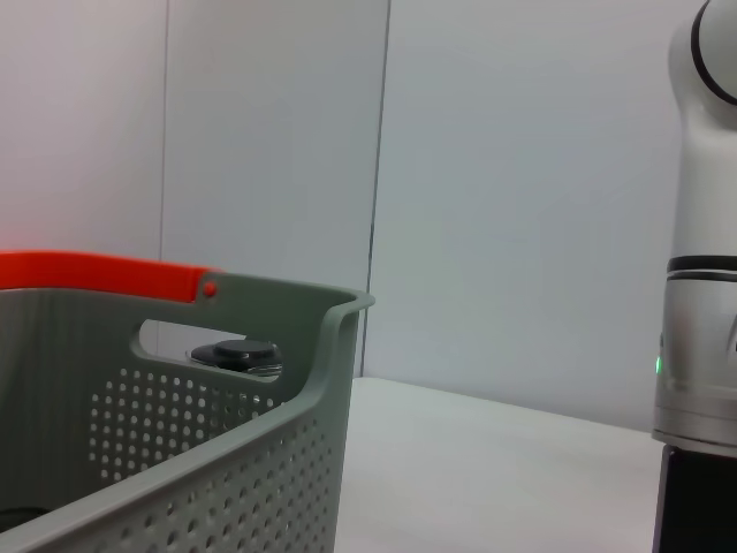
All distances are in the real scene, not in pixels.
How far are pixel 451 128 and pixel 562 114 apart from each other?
13.0cm

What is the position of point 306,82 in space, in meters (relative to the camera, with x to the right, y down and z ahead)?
(-0.056, -0.208, 0.734)

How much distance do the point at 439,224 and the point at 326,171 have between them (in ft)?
0.564

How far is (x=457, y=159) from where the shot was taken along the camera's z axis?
0.865 metres

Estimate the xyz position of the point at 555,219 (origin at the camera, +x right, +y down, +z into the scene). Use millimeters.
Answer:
(231, -73, 834)

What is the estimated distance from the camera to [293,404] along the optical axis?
0.971 feet

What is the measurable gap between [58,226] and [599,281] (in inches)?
23.42

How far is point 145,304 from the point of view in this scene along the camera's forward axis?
0.454 m

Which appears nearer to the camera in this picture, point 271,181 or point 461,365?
point 271,181

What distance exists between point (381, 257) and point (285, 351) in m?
0.505

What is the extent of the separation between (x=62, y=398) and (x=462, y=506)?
0.314 meters

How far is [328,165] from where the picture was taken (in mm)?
793

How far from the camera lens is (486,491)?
0.602 metres

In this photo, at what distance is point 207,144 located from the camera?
60.8 cm

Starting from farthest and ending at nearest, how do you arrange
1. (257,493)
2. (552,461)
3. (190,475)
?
(552,461), (257,493), (190,475)

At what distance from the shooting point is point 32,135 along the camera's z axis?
1.497 ft

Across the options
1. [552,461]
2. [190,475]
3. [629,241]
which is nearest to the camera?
[190,475]

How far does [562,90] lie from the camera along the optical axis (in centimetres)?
81.7

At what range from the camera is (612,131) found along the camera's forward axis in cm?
80.4

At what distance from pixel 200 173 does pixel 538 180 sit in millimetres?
420

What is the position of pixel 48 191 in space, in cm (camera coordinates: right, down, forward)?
(-20.8, -6.0, 47.2)

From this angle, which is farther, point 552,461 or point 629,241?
point 629,241

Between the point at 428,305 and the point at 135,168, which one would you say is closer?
the point at 135,168
